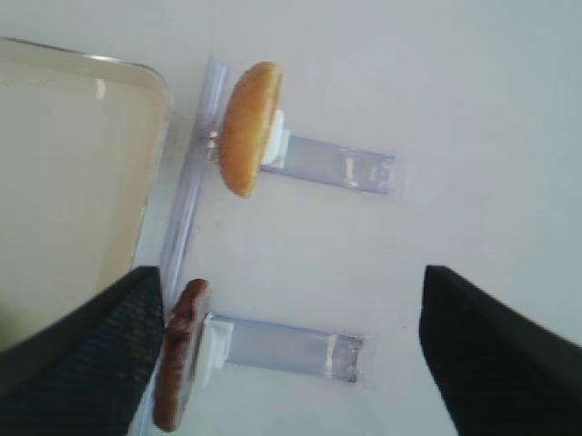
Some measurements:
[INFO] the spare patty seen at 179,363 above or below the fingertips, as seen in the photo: below
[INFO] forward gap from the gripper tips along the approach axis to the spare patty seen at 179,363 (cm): 9.5
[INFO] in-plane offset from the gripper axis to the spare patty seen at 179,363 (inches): left: 2.5, then down: 4.2
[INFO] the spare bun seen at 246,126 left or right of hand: left
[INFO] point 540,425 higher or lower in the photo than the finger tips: lower
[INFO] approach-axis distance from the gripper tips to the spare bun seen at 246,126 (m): 0.157
